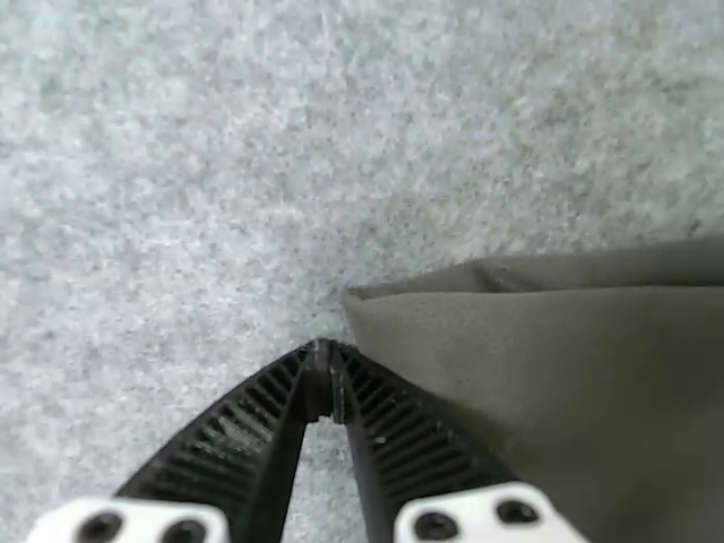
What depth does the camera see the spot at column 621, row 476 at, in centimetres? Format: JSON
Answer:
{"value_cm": 11.9}
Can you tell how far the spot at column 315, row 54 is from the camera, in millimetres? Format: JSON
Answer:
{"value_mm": 105}
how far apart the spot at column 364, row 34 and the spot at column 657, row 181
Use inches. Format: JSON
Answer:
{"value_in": 2.7}
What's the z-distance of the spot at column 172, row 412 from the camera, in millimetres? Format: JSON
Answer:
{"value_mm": 123}
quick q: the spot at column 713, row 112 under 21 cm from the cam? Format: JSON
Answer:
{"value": true}
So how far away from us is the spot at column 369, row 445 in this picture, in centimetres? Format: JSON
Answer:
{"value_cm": 9.2}
